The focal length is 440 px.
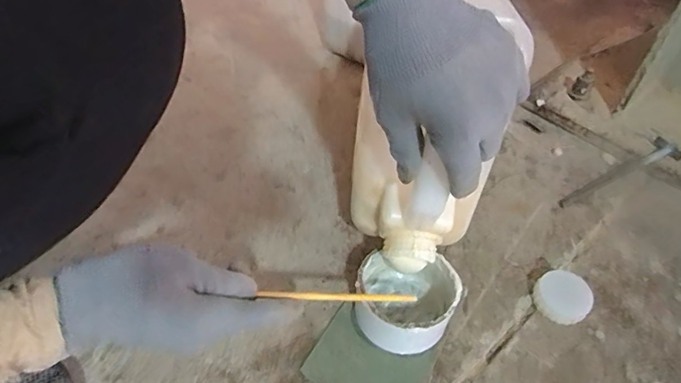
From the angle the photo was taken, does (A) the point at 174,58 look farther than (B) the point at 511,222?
No

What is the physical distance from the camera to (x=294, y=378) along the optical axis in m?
0.359

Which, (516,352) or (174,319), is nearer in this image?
(174,319)

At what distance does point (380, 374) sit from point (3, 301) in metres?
0.264

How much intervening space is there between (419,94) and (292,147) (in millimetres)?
326

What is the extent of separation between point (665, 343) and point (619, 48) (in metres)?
0.409

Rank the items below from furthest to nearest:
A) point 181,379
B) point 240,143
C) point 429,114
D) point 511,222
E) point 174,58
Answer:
point 240,143, point 511,222, point 181,379, point 429,114, point 174,58

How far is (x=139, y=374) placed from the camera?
35.5 cm

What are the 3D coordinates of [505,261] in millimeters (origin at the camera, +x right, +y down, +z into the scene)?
(168, 71, 447)

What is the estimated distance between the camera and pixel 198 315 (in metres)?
0.268

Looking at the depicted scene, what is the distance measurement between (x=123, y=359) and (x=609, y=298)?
1.459 ft

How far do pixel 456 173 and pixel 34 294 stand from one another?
9.70 inches

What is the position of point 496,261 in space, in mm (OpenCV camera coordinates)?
(158, 70, 446)

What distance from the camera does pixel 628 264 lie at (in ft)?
1.489

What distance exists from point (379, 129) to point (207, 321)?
0.179 meters

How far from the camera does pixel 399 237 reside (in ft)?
1.146

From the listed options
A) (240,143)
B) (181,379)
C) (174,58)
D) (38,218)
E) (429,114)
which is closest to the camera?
(38,218)

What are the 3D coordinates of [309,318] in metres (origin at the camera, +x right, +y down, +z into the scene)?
(-0.028, 0.114, 0.394)

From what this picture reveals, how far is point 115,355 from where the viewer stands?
368 mm

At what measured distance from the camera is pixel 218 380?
356 mm

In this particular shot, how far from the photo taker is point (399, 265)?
1.226ft

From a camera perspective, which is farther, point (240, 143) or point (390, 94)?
point (240, 143)

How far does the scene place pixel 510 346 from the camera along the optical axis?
389 mm
